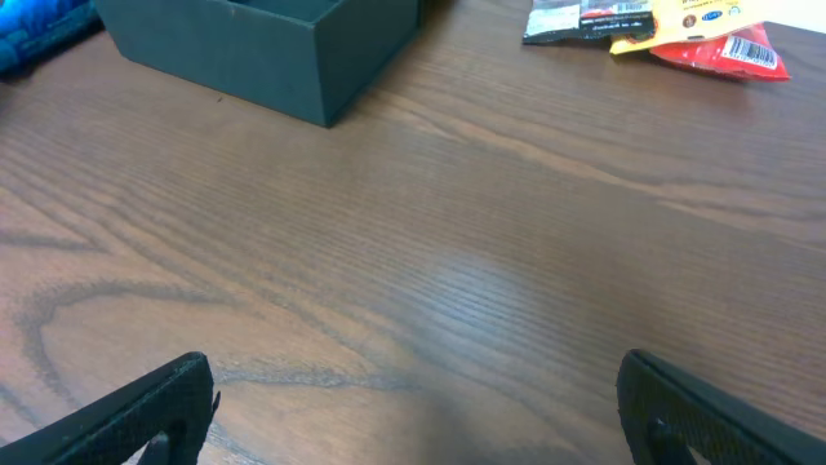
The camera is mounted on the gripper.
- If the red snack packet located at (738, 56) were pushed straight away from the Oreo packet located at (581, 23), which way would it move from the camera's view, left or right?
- right
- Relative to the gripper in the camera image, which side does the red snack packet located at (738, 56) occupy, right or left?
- right
